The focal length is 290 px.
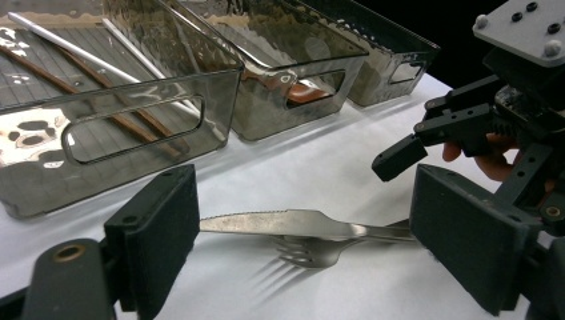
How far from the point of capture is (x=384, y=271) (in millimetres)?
205

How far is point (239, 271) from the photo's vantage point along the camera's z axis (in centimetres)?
17.7

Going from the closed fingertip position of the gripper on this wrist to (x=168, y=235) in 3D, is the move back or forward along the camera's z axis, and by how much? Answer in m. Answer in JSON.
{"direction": "back", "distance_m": 0.037}

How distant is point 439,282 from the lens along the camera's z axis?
211 millimetres

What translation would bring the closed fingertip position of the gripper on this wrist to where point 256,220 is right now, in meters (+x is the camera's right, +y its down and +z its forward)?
(-0.026, 0.031, 0.071)

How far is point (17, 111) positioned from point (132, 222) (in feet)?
0.349

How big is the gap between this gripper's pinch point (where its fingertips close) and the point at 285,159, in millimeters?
151

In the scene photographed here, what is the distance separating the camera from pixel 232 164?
0.241 metres

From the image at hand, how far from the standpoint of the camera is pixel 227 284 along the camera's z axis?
0.169 m

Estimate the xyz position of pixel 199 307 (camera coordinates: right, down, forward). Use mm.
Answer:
(-45, 80, 156)

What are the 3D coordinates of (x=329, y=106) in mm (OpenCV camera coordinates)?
(53, -61, 323)

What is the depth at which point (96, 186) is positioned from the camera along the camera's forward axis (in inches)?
7.10

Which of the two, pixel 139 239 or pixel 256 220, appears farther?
pixel 256 220

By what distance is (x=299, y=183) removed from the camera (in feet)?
0.809

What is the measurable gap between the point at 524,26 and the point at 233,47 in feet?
0.592

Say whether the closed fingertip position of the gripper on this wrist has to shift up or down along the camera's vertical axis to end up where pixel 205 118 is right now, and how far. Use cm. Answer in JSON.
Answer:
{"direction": "up", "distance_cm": 3.8}

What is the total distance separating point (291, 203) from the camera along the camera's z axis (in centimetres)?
22.8

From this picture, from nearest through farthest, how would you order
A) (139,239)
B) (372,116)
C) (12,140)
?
1. (139,239)
2. (12,140)
3. (372,116)

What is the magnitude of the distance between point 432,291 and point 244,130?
0.631 ft

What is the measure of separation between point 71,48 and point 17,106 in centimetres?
19.9

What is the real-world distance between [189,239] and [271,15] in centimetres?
40.3

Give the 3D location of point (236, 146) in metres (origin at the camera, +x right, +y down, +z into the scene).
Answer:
(-0.041, -0.013, 0.260)

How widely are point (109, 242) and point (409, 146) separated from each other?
0.203m

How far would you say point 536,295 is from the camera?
0.061 m

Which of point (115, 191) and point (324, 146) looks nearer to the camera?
point (115, 191)

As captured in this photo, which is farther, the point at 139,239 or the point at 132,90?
the point at 132,90

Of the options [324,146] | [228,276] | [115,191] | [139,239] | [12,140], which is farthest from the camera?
[324,146]
